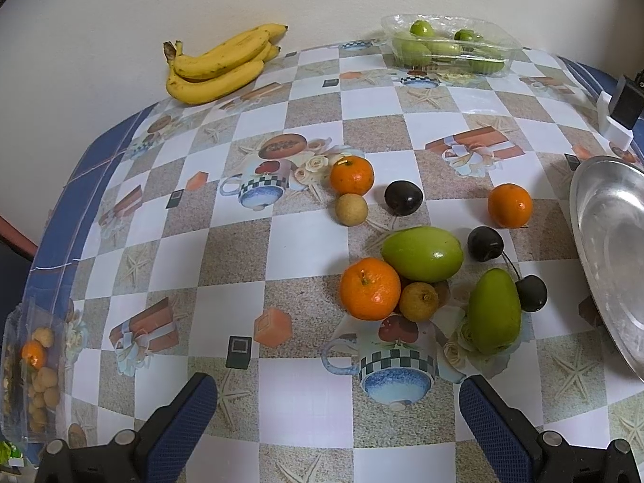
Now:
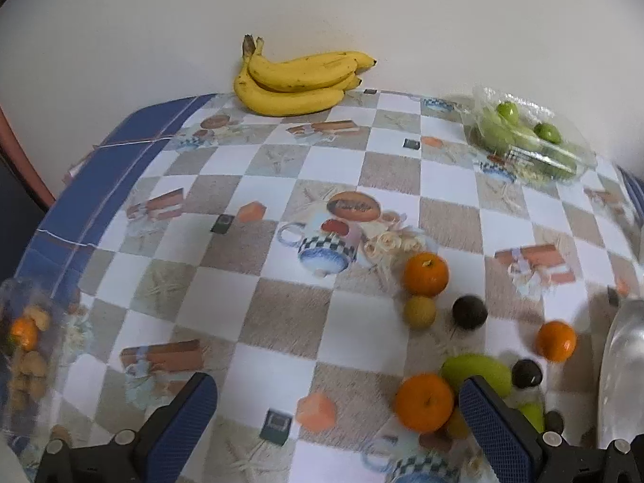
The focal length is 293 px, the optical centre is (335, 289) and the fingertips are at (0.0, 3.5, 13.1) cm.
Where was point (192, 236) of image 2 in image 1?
[152, 218]
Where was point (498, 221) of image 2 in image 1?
[424, 119]
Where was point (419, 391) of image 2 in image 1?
[355, 274]
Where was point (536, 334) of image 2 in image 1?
[487, 205]
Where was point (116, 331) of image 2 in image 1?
[104, 319]
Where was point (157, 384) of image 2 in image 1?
[140, 348]
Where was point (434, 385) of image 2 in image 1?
[372, 266]
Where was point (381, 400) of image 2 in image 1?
[332, 300]
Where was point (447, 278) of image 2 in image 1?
[372, 173]
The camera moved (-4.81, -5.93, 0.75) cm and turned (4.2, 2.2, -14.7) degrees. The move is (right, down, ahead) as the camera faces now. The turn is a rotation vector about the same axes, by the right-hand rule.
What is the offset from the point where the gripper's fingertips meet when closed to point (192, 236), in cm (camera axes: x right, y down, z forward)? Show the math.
In image 1: (152, 218)
Lens distortion: too large to triangulate
Depth by eye ≈ 27.6 cm
Right of the camera ≈ -15.0 cm
Down from the camera ≈ -5.5 cm
Offset = (right, down, depth) − fingertips = (-15.0, -5.5, 27.6) − (0.0, 3.5, 13.1) = (-15.0, -9.0, 14.5) cm
Between the fingers? no
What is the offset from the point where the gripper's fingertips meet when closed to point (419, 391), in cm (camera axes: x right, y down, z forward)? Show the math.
In image 1: (355, 274)
Lens distortion: too large to triangulate
Depth by eye ≈ 17.3 cm
Right of the camera ≈ 5.3 cm
Down from the camera ≈ 6.5 cm
Offset = (right, down, depth) − fingertips = (5.3, 6.5, 17.3) − (0.0, 3.5, 13.1) = (5.3, 3.0, 4.2) cm
Between the fingers? no
